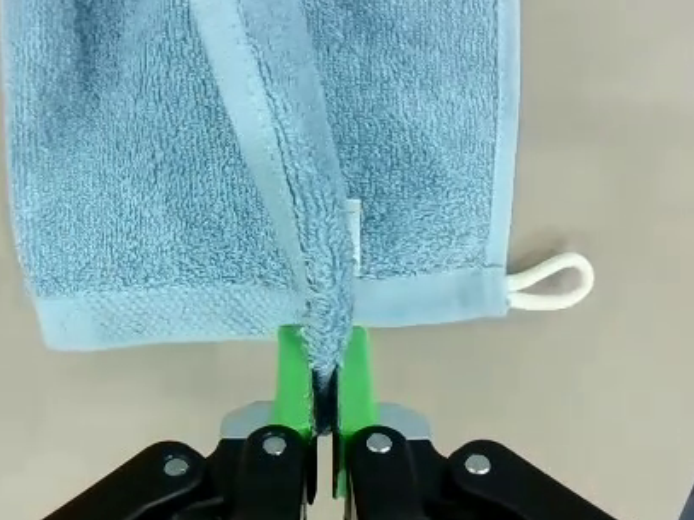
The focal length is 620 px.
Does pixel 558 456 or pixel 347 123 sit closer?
pixel 347 123

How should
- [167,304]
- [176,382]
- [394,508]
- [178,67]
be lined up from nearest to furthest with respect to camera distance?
[394,508] < [178,67] < [167,304] < [176,382]

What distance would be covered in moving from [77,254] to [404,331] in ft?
0.40

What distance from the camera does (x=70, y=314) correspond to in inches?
8.56

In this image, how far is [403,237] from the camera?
0.21 m

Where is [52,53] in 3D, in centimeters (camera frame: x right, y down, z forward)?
(-9.7, -6.7, 18.0)

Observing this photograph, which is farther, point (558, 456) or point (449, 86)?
point (558, 456)

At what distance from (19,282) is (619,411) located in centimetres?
25.3

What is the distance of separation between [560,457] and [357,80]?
184mm

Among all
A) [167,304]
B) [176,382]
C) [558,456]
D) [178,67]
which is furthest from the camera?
[558,456]

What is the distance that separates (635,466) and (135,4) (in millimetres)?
285

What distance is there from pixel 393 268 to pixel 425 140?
4.5 centimetres

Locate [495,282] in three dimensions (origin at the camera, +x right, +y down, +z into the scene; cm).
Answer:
(5.4, 0.8, 22.0)

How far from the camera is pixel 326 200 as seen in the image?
0.467 ft

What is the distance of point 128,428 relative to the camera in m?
0.24

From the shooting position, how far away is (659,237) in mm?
219

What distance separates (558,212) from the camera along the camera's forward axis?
21.3 centimetres

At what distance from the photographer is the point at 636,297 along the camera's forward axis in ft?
0.75

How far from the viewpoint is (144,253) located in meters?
0.20

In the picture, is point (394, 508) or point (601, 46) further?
point (601, 46)

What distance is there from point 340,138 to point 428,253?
0.05 metres

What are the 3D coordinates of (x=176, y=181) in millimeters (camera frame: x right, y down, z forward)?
(-56, -25, 196)

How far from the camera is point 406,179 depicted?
0.20m
